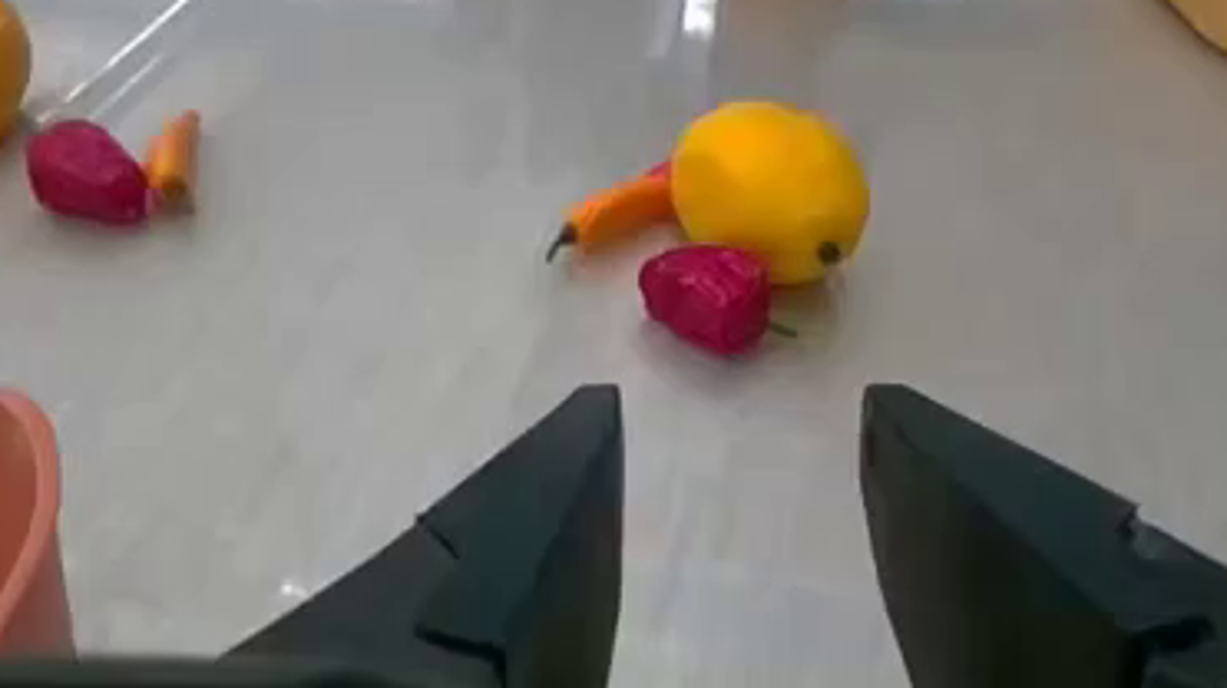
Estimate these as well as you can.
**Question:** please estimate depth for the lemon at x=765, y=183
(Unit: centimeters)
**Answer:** About 30.1cm

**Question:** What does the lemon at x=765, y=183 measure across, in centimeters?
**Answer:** About 6.1cm

